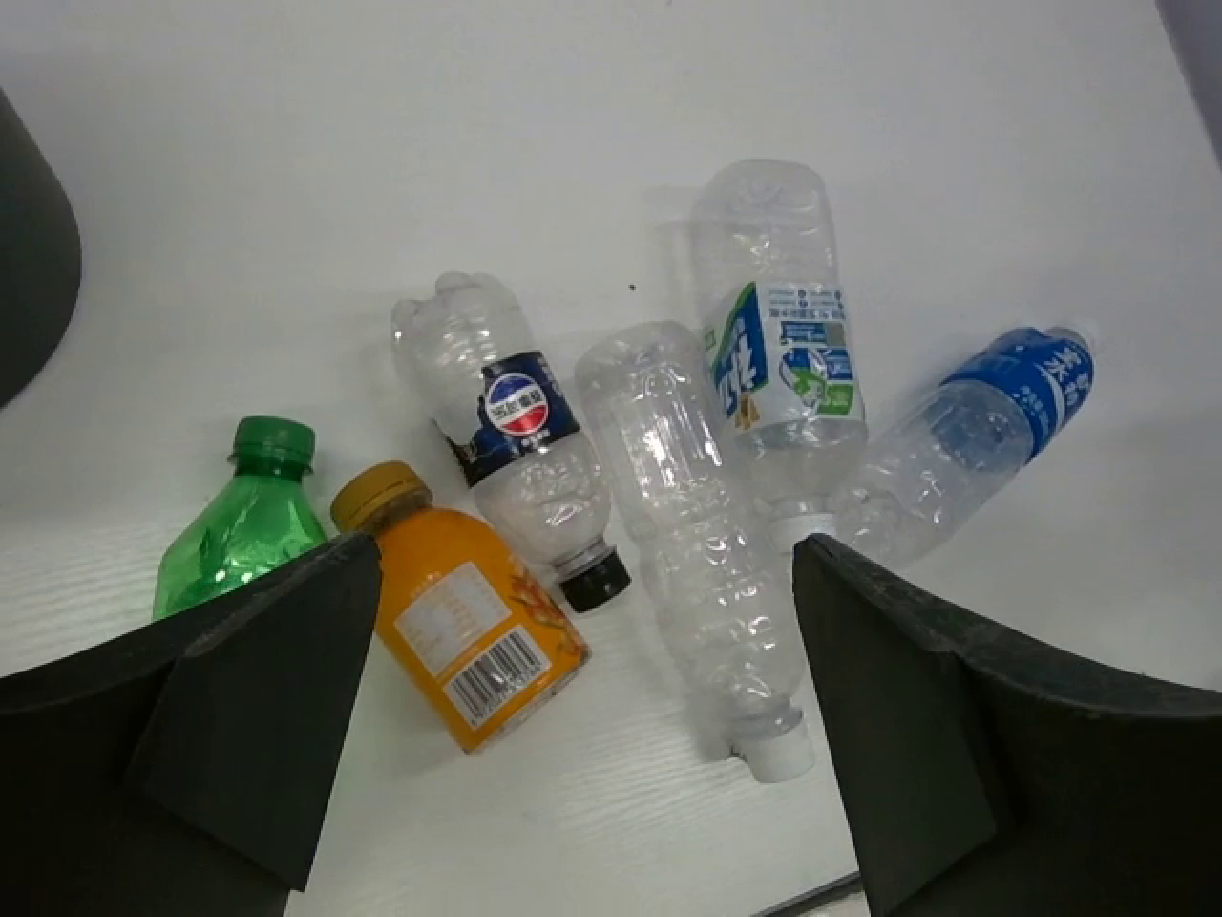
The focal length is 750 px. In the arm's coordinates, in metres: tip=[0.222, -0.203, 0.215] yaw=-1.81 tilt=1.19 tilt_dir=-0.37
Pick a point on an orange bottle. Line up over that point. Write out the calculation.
Orange bottle: at (459, 631)
Spot straight below the gripper: (484, 611)
Error right in the image ≈ -0.008 m
Error up in the image ≈ -0.008 m
Image right, in the arm's axes = (cos(yaw), sin(yaw)) = (cos(-1.81), sin(-1.81)) = (-0.237, -0.972)
Image up, in the arm's axes = (-sin(yaw), cos(yaw)) = (0.972, -0.237)
Move = error right × image right + error up × image up = -0.008 × (-0.237, -0.972) + (-0.008) × (0.972, -0.237) = (-0.006, 0.010) m
Goal = tip + move = (0.222, -0.203) + (-0.006, 0.010) = (0.216, -0.193) m
Length of the move = √((-0.006)² + 0.010²) = 0.012 m
Lined up before moving (within 0.02 m)? 0.012 < 0.02, so yes
